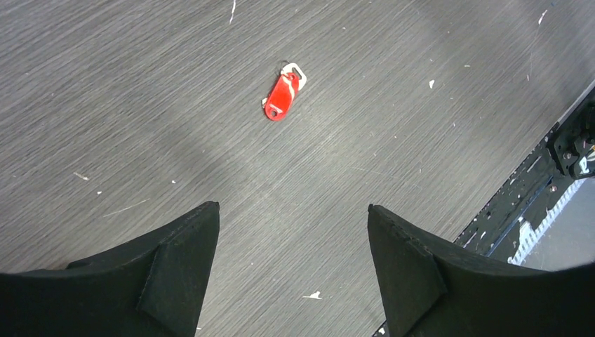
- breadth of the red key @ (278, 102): 2.1 cm
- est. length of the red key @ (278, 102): 5.7 cm
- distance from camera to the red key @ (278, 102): 28.7 cm
